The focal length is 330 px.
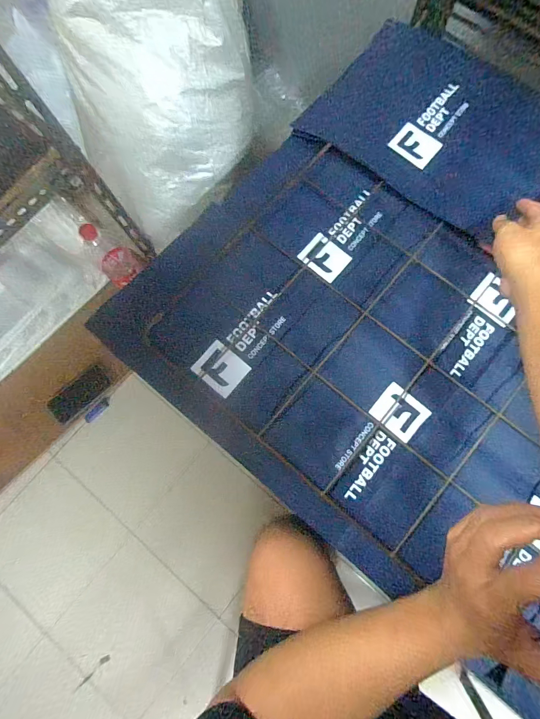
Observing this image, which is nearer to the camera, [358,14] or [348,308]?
[348,308]

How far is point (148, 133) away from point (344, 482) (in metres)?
0.757

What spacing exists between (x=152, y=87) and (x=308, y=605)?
2.885 ft

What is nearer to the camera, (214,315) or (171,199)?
(214,315)

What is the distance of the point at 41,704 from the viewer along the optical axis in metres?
0.795

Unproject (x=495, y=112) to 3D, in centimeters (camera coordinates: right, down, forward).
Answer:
(32.3, -35.2, 47.7)

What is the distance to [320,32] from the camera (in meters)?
0.819

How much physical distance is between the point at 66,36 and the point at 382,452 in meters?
0.898

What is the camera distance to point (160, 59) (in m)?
0.620

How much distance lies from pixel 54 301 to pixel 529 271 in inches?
39.77

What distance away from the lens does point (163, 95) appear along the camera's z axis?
65.3 cm

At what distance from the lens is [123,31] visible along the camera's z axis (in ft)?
1.961

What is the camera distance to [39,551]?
982mm

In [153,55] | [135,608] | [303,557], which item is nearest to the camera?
[303,557]

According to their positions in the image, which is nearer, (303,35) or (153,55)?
(153,55)

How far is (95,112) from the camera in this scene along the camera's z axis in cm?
69.6

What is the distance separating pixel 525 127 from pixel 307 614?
697mm

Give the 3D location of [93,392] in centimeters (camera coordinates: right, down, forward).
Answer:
(-49.7, 9.4, 94.1)

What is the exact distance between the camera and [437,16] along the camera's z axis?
1.679 ft

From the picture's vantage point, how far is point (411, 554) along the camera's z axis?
0.368 m

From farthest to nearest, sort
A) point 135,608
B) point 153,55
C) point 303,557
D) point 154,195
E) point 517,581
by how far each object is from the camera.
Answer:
point 135,608 → point 154,195 → point 153,55 → point 303,557 → point 517,581

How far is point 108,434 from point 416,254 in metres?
0.917

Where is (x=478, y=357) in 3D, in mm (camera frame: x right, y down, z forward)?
(277, -2, 433)
